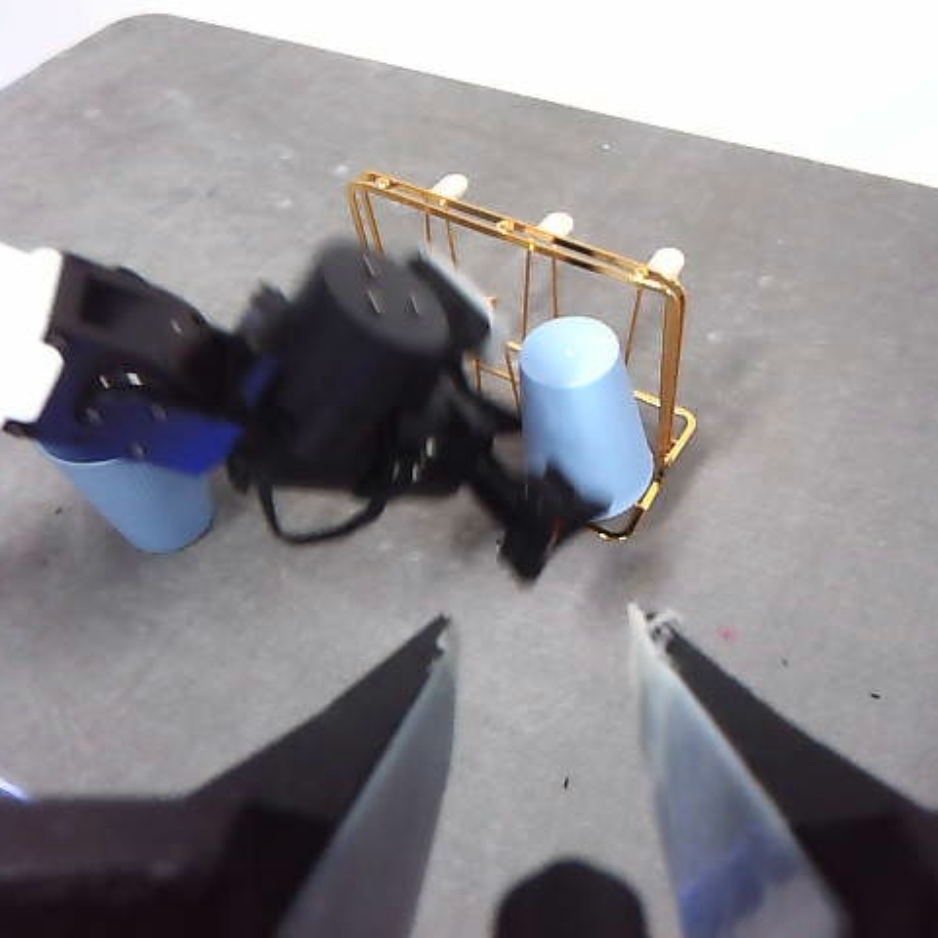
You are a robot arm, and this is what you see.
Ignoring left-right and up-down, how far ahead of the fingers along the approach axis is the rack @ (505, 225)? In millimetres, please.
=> Estimated 413 mm.
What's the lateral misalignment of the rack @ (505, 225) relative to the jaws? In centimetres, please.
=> Maybe 3.0 cm to the left.
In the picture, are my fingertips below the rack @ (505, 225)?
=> Yes.
